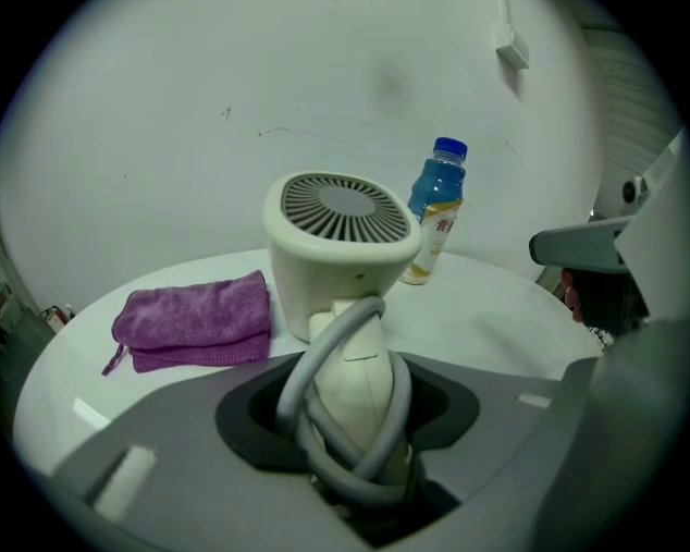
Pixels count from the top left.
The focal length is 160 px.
Let me know the depth of the spot at <247, 283>. I need it in centimeters.
=> 14.9 cm
How far is the spot at <216, 156> from where the picture was taken in centimeters?
=> 18.4 cm
Is the spot at <472, 207> out past 10 cm from the camera?
=> Yes
How far do you reckon the spot at <472, 207> is from the spot at <216, 156> in centimeters?
=> 53.6 cm
Which is farther out, the spot at <476, 232> or the spot at <456, 173>?
=> The spot at <476, 232>
